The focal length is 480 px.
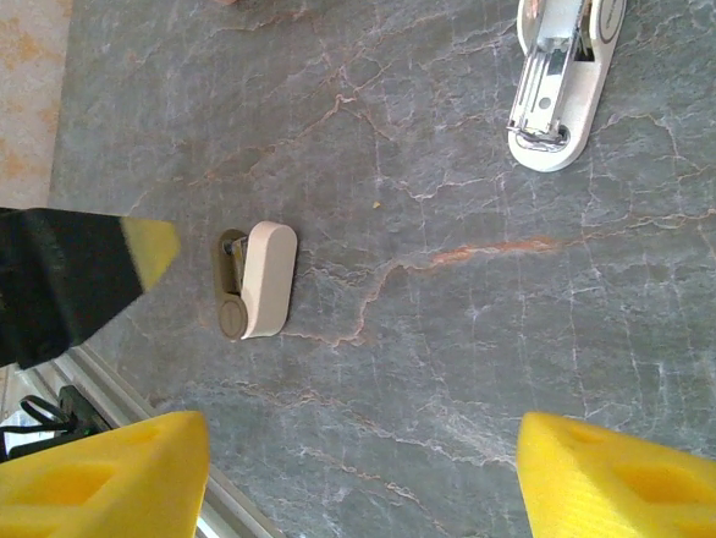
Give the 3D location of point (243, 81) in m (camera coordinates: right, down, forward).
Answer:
(-0.074, -0.121, 0.305)

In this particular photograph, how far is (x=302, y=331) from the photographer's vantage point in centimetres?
26.4

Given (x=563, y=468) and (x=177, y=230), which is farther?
(x=177, y=230)

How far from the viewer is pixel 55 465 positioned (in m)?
0.071

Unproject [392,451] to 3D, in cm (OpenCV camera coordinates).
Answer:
(1.6, 8.5, 22.3)

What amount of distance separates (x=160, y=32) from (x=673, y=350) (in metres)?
0.410

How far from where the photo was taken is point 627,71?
16.0 cm

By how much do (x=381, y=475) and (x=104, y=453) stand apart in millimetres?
175

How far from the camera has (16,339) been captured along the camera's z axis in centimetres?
19.0

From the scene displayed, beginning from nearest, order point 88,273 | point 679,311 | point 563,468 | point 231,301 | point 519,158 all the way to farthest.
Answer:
1. point 563,468
2. point 679,311
3. point 519,158
4. point 88,273
5. point 231,301

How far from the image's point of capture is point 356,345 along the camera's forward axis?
0.239 metres

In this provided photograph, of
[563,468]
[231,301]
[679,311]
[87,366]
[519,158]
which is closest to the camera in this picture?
[563,468]

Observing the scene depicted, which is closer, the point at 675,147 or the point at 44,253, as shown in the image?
the point at 675,147

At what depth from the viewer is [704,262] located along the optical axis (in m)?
0.146

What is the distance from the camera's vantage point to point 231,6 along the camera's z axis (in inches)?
12.39

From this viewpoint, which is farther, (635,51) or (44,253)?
(44,253)

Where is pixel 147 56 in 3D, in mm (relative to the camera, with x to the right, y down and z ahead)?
(-177, -178, 394)

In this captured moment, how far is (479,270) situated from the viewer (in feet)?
0.643

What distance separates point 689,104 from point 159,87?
363 mm

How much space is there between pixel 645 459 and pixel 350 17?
241 millimetres

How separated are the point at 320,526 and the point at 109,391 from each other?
26.7cm

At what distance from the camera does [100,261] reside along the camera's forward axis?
0.671ft

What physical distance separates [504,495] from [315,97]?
213 mm
